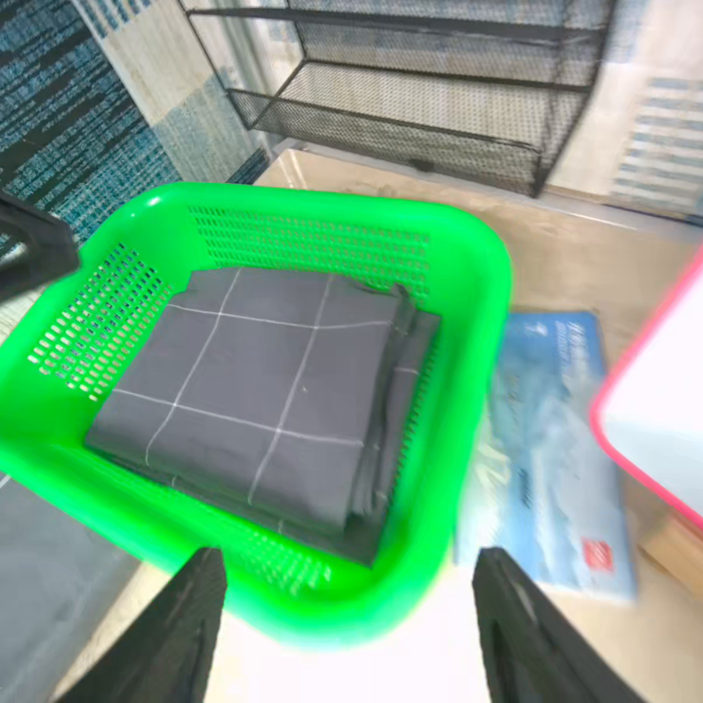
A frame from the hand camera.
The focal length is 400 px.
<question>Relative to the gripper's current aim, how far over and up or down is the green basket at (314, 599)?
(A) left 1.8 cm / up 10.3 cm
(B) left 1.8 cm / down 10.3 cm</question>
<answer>(B) left 1.8 cm / down 10.3 cm</answer>
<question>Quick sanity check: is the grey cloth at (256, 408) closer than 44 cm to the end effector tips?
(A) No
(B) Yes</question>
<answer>(B) Yes</answer>
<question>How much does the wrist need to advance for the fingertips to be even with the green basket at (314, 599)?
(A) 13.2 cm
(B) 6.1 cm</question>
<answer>(B) 6.1 cm</answer>
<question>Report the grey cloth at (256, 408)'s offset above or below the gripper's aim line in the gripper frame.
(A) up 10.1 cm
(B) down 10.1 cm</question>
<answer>(B) down 10.1 cm</answer>
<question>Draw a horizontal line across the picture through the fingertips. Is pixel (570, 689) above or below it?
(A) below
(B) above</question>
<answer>(A) below</answer>
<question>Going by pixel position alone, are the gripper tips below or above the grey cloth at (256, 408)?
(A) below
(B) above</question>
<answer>(A) below</answer>
